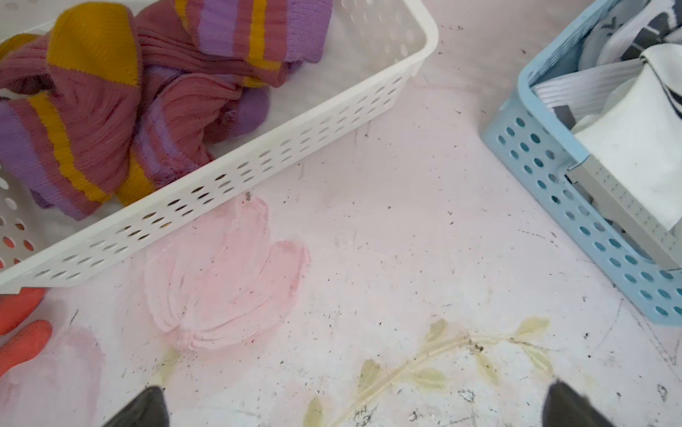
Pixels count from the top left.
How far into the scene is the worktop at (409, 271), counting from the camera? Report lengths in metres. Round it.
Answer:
That's 0.29 m.
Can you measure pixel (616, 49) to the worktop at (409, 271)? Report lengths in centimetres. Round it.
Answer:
It's about 24 cm.
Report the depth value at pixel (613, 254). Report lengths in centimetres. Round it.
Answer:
Estimated at 28 cm.
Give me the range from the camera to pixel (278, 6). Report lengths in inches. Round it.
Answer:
Estimated at 10 in.
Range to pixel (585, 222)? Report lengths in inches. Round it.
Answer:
Pixel (585, 222) sits about 11 in away.
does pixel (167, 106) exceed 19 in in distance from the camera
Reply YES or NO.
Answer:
NO.
